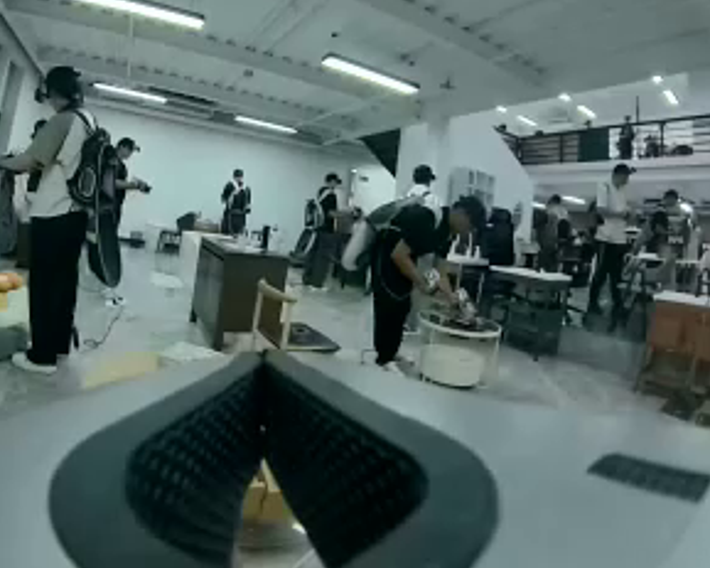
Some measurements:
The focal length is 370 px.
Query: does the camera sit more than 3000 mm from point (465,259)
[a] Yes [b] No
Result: [a] Yes
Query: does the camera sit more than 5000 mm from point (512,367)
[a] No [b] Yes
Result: [a] No
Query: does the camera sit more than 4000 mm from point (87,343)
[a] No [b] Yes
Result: [a] No
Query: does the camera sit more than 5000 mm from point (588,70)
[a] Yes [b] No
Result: [b] No
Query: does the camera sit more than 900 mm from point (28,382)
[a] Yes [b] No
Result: [a] Yes
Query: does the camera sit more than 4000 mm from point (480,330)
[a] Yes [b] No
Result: [b] No
